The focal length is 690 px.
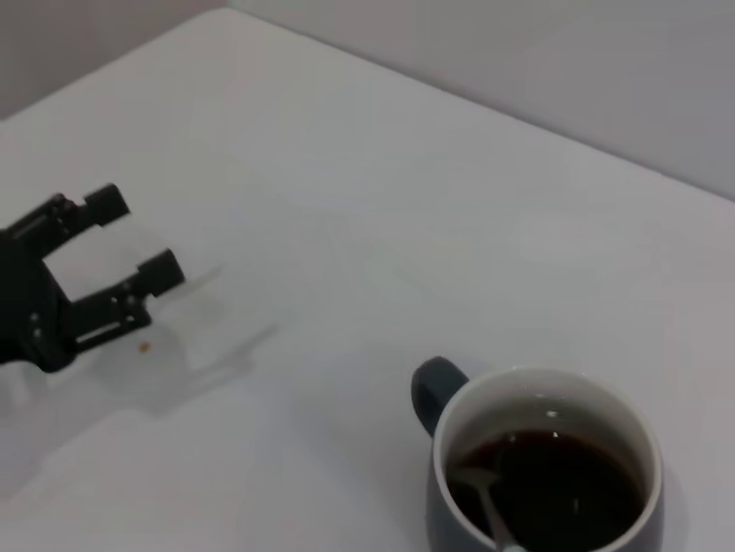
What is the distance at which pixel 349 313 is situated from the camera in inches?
16.38

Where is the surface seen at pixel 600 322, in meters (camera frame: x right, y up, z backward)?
(0.126, -0.025, -0.390)

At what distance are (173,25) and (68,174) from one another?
300 millimetres

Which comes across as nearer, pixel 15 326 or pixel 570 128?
pixel 15 326

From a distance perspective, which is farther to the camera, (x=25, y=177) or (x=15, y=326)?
(x=25, y=177)

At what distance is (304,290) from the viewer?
1.423 feet

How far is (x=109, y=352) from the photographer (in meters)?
0.419

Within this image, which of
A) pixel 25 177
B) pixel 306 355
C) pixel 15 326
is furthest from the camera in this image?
pixel 25 177

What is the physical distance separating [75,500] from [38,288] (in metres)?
0.118

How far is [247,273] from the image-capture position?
1.477 ft

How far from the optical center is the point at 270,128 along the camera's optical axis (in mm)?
557

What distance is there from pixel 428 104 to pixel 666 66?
0.636ft

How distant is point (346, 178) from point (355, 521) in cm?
25.4

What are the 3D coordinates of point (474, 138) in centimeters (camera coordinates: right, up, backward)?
(7.4, 10.3, -51.4)

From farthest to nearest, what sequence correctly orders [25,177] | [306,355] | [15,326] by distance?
[25,177] → [306,355] → [15,326]

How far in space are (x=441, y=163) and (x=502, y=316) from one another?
146mm

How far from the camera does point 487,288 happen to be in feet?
1.368

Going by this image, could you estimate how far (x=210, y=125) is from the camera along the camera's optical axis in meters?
0.569

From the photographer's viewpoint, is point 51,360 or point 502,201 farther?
point 502,201

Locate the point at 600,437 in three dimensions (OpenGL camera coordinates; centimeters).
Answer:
(8.8, -6.2, -27.4)

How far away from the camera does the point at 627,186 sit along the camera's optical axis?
458 mm

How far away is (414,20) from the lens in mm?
524

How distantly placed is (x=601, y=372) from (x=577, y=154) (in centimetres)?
18.1
